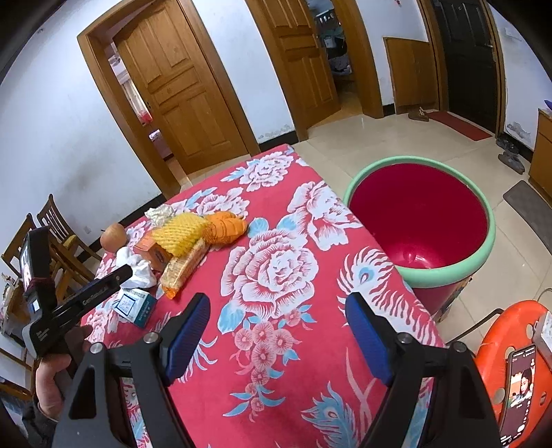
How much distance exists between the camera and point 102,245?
36.7 centimetres

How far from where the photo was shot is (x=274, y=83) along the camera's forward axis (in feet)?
4.439

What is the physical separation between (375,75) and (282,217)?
212.4 cm

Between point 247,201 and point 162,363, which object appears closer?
point 162,363

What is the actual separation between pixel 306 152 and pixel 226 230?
1516 mm

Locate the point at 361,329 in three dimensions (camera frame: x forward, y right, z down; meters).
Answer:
(0.089, 0.041, 0.043)

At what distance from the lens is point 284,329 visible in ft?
0.585

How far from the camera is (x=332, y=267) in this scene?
20.7 cm

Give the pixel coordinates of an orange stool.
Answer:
(493, 356)

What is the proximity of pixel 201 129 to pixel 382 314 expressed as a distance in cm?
210.2

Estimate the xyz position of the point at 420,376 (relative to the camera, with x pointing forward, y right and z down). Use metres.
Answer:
(0.048, 0.049, 0.047)

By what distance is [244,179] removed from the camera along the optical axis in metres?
0.396

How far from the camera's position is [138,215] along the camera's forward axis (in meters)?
1.801

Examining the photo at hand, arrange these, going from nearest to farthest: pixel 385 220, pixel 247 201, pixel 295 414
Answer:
pixel 295 414 → pixel 247 201 → pixel 385 220

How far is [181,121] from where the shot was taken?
1672 mm

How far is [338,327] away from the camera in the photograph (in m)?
0.164

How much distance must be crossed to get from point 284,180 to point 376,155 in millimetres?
1253

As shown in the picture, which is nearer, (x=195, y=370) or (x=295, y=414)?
(x=295, y=414)
